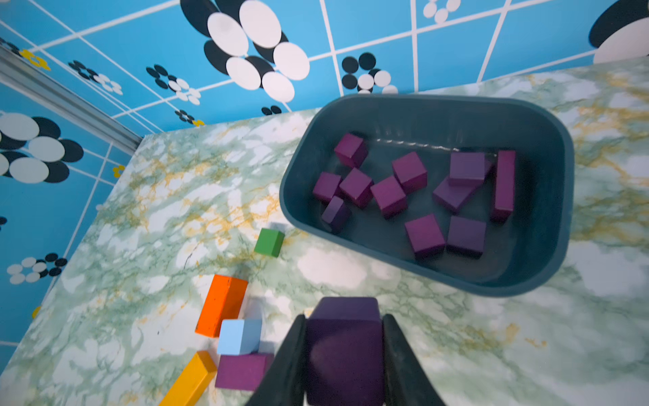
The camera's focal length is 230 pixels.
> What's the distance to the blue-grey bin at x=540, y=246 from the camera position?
About 16.9 centimetres from the camera.
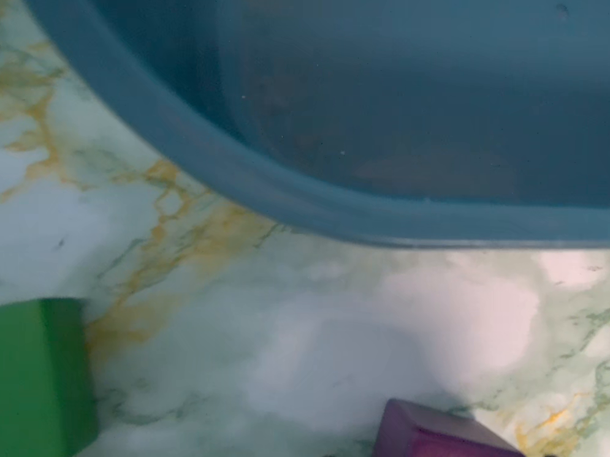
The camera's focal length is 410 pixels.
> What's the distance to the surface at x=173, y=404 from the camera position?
About 11.2 centimetres from the camera.
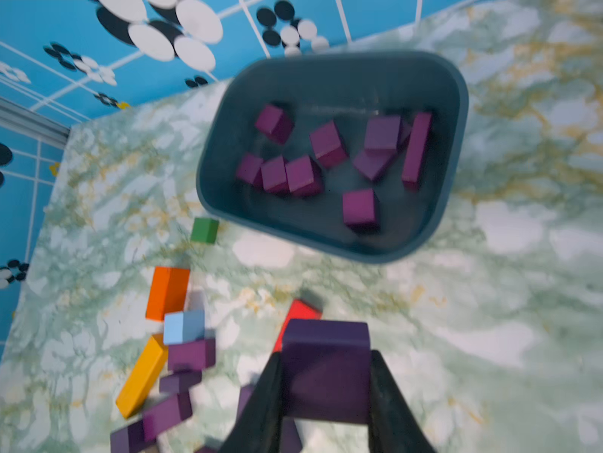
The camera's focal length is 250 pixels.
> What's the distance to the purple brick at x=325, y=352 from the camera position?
About 8.3 centimetres from the camera.
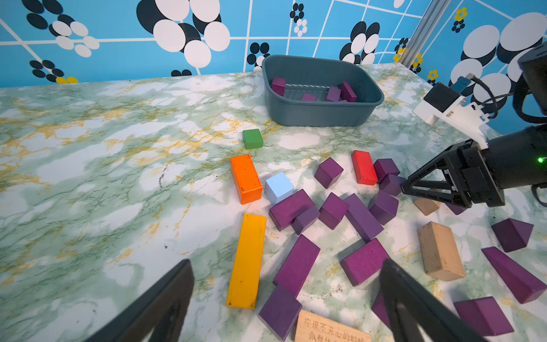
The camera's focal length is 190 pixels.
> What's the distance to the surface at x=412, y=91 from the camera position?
About 58.3 centimetres from the camera.
